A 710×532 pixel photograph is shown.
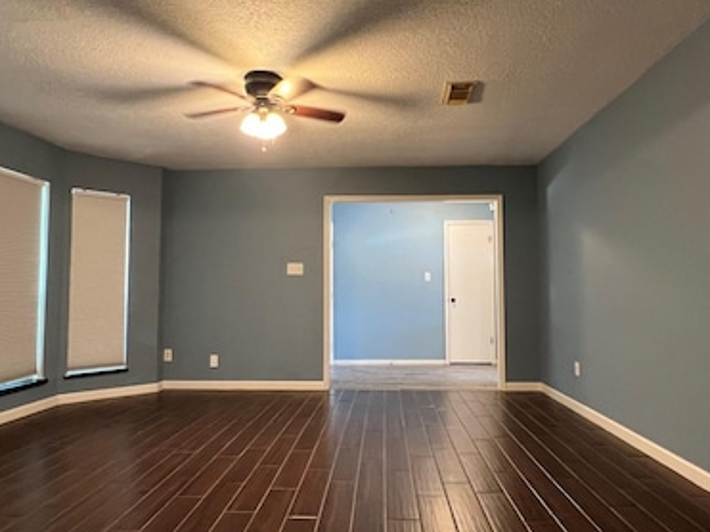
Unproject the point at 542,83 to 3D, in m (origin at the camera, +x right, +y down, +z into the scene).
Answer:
(1.18, -1.15, 3.02)

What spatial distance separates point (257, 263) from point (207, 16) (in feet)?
10.3

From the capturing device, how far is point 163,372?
5.16 m

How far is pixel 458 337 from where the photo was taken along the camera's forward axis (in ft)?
22.7

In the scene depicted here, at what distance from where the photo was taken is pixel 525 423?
364cm

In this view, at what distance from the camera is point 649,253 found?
283 cm

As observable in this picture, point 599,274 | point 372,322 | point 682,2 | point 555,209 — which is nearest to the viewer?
point 682,2

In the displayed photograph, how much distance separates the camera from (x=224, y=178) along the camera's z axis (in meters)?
5.21

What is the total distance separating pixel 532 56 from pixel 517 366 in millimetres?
3254

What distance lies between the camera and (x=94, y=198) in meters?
4.70

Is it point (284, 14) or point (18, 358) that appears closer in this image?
point (284, 14)

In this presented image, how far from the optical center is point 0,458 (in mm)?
2950

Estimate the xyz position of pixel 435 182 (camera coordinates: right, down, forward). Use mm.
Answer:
(857, -888, 5109)

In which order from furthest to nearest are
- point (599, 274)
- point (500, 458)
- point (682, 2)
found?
1. point (599, 274)
2. point (500, 458)
3. point (682, 2)

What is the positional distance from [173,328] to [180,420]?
5.05ft

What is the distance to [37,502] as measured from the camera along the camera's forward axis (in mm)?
2303

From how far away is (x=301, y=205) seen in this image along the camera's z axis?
5.18m

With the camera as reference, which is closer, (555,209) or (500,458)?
(500,458)

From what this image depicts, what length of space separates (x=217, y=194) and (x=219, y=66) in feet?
8.45

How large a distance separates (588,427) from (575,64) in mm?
2493

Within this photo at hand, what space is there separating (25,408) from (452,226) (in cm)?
537

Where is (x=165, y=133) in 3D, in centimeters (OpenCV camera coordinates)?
(-155, -110, 399)

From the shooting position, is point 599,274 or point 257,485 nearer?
point 257,485
